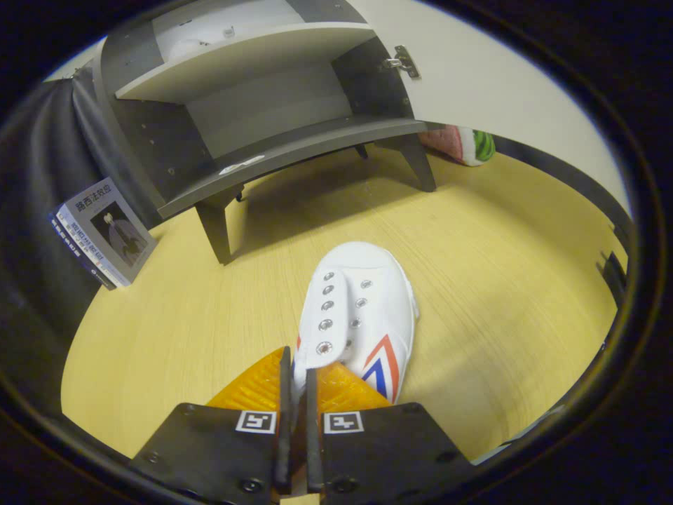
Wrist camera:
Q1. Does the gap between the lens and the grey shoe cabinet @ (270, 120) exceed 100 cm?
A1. No.

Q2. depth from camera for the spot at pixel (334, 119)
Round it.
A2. The distance from the camera to the spot at pixel (334, 119) is 42 cm.

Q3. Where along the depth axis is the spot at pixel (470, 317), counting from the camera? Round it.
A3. In this image, the depth of the spot at pixel (470, 317) is roughly 17 cm.

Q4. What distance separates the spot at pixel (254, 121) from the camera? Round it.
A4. The distance from the camera to the spot at pixel (254, 121) is 40 cm.

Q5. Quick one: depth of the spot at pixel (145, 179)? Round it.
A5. Relative to the camera, the spot at pixel (145, 179) sits at a depth of 17 cm.

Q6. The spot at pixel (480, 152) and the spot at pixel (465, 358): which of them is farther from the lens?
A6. Between the spot at pixel (480, 152) and the spot at pixel (465, 358), the object deeper in the scene is the spot at pixel (480, 152).

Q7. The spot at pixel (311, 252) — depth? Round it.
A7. As far as I can tell, the spot at pixel (311, 252) is 28 cm from the camera.

